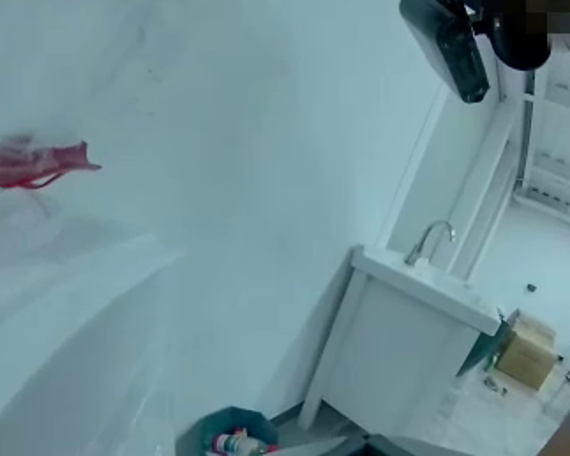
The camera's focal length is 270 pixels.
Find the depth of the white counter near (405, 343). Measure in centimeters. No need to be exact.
Seen from the camera, the white counter near (405, 343) lies at a depth of 80 centimeters.

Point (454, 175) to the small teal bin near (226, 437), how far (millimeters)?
The 3D distance between point (454, 175) and the small teal bin near (226, 437) comes to 2176 millimeters.

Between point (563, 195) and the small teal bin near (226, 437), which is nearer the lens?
Of the two, the small teal bin near (226, 437) and point (563, 195), the one nearest the camera is the small teal bin near (226, 437).

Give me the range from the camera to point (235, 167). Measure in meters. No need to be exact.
Seen from the camera, point (235, 167) lies at a depth of 0.53 meters.

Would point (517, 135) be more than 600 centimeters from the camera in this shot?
no

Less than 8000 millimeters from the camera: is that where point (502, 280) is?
yes

